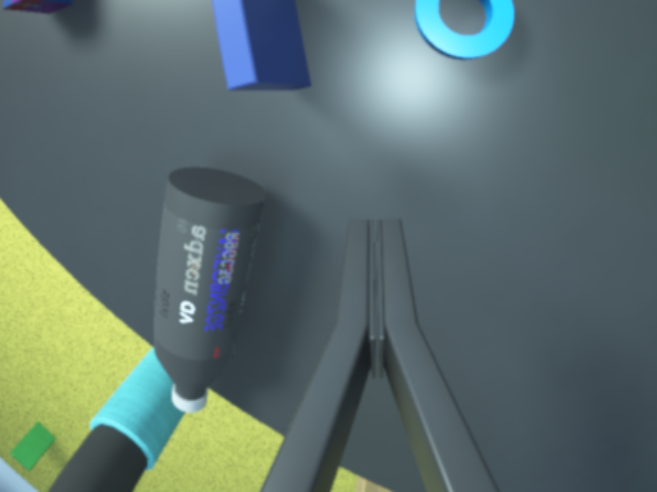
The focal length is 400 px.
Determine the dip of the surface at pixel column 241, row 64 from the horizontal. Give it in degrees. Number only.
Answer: 0
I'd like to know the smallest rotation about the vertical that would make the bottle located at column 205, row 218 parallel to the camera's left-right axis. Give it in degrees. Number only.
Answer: 74
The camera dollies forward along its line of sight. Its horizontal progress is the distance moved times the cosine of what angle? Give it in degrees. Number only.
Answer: 66
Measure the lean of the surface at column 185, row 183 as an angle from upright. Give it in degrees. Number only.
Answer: 1
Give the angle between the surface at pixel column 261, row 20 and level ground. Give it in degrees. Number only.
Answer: 90
